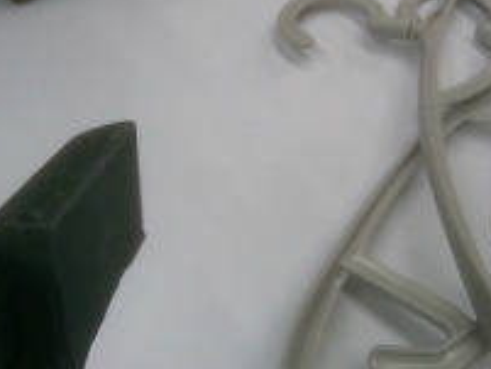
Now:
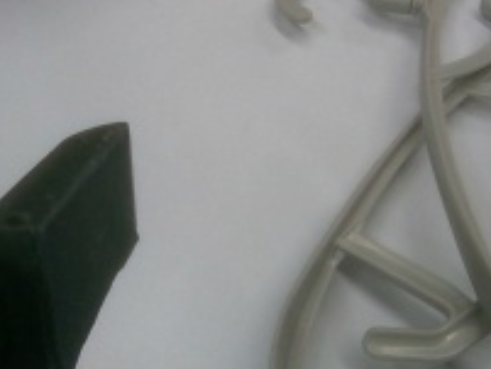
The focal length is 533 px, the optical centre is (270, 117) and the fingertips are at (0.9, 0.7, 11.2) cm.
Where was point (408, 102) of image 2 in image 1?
[407, 126]
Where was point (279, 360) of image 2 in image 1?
out of view
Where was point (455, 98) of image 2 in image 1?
[453, 122]
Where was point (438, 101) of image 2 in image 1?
[436, 124]
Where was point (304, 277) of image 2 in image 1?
[310, 297]
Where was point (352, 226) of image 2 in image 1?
[356, 246]
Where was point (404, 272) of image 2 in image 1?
[406, 291]
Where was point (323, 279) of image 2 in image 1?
[329, 299]
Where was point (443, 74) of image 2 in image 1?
[441, 99]
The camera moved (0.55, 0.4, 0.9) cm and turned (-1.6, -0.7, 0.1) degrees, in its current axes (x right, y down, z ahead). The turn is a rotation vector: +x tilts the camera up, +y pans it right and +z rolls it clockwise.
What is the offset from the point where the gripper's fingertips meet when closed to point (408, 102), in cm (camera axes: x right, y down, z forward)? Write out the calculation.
Match in image 1: (407, 126)
Lens distortion: small
With the camera's turn undone = (407, 126) rotated by (1.6, 0.7, -0.1) degrees = (414, 111)
Shift in y = 111 - 102 = 9 px, too small to triangulate
Depth by eye ~ 26.3 cm
Right of the camera = (x - centre x) * depth / focal length = (408 - 270) * 26.3 / 533 = 6.8 cm
Down from the camera = (y - centre y) * depth / focal length = (102 - 117) * 26.3 / 533 = -0.7 cm
From the fingertips = (right, down, depth) - fingertips = (6.8, -0.7, 26.3) - (0.9, 0.7, 11.2) = (5.9, -1.4, 15.1) cm
Would the fingertips close on that exact spot? no
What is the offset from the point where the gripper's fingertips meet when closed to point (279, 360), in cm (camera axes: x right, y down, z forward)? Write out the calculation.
Match in image 1: out of view, so can't triangulate
Depth by eye ~ 17.3 cm
Right of the camera = (x - centre x) * depth / focal length = (279 - 270) * 17.3 / 533 = 0.3 cm
Down from the camera = (y - centre y) * depth / focal length = (360 - 117) * 17.3 / 533 = 7.9 cm
From the fingertips = (right, down, depth) - fingertips = (0.3, 7.9, 17.3) - (0.9, 0.7, 11.2) = (-0.6, 7.2, 6.1) cm
Would the fingertips close on that exact spot? no
